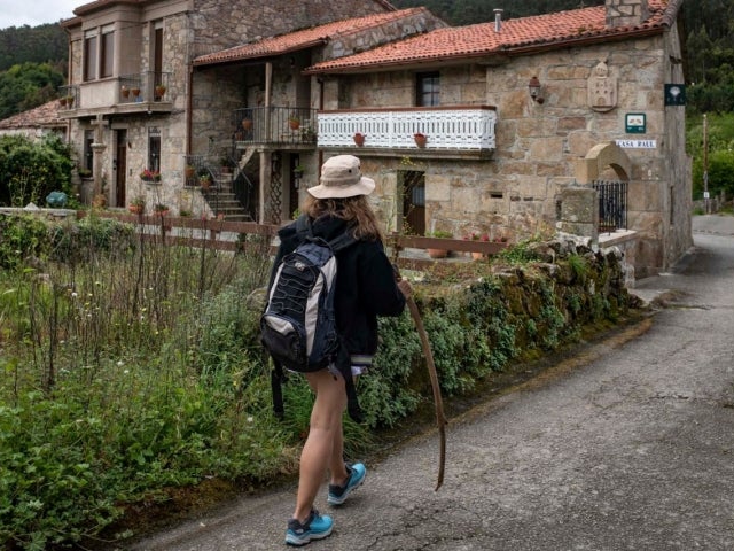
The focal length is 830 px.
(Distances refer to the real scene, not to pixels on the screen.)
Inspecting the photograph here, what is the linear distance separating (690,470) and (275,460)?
232cm

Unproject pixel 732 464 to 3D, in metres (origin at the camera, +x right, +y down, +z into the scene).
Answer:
(2.11, 1.09, 4.84)

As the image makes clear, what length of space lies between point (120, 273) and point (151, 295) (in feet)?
2.34

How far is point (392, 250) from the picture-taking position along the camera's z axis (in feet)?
25.5

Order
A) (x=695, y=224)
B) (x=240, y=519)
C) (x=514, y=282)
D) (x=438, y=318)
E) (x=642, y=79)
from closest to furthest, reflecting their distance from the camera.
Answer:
(x=240, y=519) → (x=438, y=318) → (x=514, y=282) → (x=642, y=79) → (x=695, y=224)

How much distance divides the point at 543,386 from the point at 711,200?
43.1m

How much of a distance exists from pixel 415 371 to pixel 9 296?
148 inches

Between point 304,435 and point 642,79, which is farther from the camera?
point 642,79

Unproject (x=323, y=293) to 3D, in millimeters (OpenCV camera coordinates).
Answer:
(-187, 77, 3613)

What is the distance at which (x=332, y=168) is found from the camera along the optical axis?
12.4 feet

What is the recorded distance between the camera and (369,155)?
21.4m

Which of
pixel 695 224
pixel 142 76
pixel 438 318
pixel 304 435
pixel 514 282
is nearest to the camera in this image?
pixel 304 435

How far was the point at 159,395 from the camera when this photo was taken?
176 inches

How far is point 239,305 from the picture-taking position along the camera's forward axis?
5.34m

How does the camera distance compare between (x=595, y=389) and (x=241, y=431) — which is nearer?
(x=241, y=431)

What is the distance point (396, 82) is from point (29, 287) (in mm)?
15619

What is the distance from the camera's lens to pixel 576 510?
4108 mm

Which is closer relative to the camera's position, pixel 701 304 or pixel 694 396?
pixel 694 396

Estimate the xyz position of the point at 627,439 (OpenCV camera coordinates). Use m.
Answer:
(1.65, 1.03, 5.28)

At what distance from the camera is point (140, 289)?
6371mm

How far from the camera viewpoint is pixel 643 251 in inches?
619

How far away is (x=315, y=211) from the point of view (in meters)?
3.82

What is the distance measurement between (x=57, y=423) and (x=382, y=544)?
172 cm
